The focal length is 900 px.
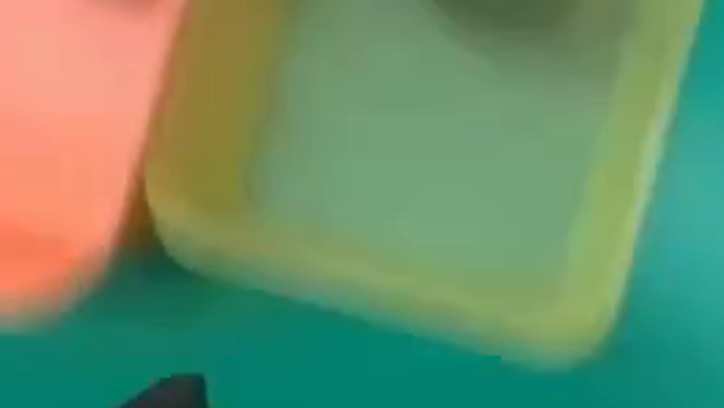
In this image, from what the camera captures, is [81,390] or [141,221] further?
[81,390]

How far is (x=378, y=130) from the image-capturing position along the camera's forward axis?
11.54 inches

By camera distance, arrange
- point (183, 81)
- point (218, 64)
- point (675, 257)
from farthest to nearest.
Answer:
point (675, 257) → point (218, 64) → point (183, 81)

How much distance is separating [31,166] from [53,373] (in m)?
0.070

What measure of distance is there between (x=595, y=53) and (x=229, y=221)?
0.128m

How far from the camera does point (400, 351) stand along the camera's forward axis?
0.954 feet

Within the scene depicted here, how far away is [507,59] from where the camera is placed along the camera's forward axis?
288 millimetres

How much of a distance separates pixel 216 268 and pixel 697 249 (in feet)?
0.519

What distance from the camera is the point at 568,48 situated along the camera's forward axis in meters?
0.285

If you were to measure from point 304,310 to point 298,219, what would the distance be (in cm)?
3.0

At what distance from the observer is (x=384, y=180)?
292 millimetres

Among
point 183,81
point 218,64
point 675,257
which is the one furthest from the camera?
point 675,257

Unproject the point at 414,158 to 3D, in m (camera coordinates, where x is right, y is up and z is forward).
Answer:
(0.018, 0.014, 0.291)

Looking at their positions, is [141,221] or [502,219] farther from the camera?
[502,219]

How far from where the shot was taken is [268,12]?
27.9cm

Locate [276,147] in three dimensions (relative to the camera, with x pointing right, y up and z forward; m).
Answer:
(-0.027, 0.018, 0.297)

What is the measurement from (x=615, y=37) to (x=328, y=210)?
107 mm

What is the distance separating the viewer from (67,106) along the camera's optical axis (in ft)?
1.000

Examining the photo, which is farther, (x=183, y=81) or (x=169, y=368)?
(x=169, y=368)

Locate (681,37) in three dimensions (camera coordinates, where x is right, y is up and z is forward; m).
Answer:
(0.081, 0.042, 0.224)

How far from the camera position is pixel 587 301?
0.732ft

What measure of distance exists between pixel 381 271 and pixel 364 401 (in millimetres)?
44

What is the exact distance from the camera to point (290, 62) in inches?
11.69
